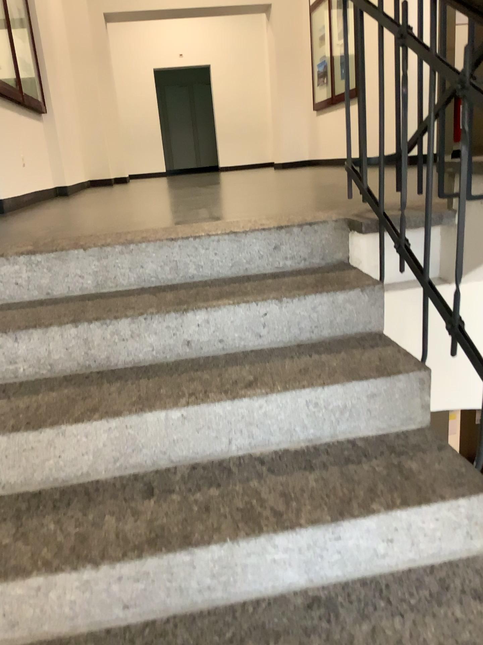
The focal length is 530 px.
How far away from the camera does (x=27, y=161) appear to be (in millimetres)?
4145

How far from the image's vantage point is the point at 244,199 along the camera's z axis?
10.2 feet

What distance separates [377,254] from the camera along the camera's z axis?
6.05 feet

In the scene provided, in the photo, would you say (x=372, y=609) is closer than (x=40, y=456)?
Yes

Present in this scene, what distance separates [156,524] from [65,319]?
2.21ft

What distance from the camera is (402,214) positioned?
160 centimetres

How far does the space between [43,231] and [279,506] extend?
1.55 metres

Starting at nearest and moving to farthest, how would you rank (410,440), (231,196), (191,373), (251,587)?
(251,587)
(410,440)
(191,373)
(231,196)

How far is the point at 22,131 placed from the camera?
162 inches

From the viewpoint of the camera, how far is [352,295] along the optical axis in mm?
1614

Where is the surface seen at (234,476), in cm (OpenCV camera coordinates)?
(-2, 39, 128)

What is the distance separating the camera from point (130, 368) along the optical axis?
1.56m

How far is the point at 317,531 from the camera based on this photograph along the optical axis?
1104 millimetres

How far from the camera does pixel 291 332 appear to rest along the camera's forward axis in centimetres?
161

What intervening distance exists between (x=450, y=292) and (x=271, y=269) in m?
0.66

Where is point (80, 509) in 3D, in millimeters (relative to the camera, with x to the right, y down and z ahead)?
(-357, 431, 1189)

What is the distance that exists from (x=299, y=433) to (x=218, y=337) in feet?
1.28

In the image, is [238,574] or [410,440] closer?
[238,574]

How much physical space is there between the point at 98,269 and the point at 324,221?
0.81m

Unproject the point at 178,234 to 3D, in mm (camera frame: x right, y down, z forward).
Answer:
(-213, -279, 1834)

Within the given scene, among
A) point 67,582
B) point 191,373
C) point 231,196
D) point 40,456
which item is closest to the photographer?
point 67,582

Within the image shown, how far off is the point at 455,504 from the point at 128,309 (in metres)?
1.00

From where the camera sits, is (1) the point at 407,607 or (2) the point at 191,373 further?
(2) the point at 191,373
